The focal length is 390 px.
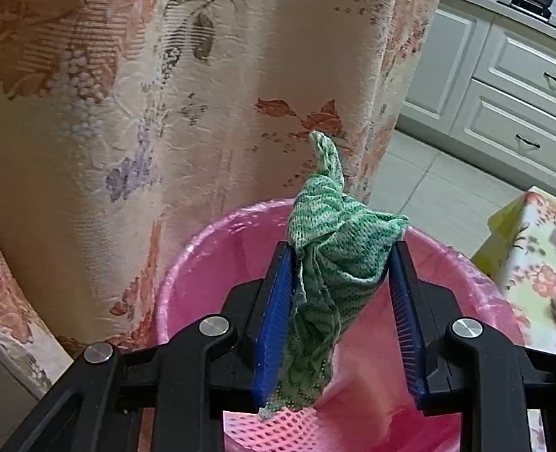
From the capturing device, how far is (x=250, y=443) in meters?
0.309

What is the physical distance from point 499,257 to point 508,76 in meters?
1.303

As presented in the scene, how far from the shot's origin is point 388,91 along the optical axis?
518mm

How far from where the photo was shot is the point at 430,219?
4.652ft

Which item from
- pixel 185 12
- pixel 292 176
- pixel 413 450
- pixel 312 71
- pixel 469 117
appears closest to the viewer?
pixel 185 12

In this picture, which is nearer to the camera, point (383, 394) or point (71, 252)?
point (71, 252)

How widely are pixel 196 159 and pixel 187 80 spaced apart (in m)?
0.064

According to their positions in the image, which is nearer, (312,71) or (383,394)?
(312,71)

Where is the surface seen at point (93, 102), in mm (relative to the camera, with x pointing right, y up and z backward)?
(-71, 42, -128)

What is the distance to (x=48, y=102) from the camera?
0.118 meters

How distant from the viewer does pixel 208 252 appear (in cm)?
29.0

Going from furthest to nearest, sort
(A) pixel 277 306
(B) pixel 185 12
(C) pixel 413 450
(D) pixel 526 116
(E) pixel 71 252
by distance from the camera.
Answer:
(D) pixel 526 116 > (C) pixel 413 450 > (B) pixel 185 12 > (E) pixel 71 252 > (A) pixel 277 306

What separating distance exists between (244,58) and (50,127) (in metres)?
0.162

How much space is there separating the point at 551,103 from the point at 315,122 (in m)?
1.580

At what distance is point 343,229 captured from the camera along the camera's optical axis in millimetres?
117

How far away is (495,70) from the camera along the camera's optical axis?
1.410 m

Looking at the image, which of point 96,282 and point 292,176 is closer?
point 96,282

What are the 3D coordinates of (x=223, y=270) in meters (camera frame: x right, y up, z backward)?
(-0.046, -0.038, -0.324)

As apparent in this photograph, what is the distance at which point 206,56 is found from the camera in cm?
22.1

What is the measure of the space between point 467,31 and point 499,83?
27.9cm

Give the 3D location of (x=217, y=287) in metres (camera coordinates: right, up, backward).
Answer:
(-0.052, -0.053, -0.324)

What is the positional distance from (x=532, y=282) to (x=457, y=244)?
1015 mm

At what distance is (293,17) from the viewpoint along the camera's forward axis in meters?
0.257
